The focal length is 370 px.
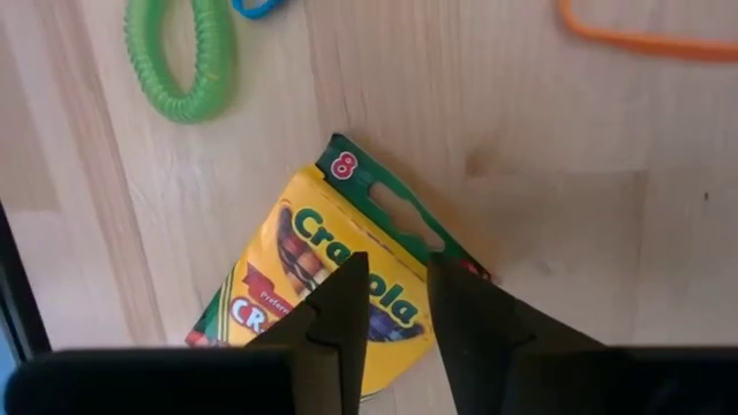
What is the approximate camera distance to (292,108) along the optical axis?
0.126 meters

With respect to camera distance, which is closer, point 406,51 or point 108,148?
point 406,51

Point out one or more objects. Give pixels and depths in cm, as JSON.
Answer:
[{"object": "yellow-and-green crayon box", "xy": [302, 256], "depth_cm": 12.4}]

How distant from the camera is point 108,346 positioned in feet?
0.628

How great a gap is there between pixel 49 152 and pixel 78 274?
6.0 centimetres

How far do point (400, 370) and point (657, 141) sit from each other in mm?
101

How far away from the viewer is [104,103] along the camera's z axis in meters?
0.151

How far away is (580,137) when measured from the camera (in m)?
0.102

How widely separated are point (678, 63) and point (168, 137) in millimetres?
163

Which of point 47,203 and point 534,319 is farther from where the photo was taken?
point 47,203

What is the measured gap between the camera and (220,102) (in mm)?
132

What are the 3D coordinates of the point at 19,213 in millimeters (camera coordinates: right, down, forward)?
(-176, 4, 187)

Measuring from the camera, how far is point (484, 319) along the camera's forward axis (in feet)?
0.223

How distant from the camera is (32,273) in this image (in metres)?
0.197

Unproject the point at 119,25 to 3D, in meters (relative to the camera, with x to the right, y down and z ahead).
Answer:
(-0.093, -0.067, 0.139)

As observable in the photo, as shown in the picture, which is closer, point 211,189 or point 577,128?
point 577,128

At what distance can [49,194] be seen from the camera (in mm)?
176

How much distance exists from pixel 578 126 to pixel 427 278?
0.060m
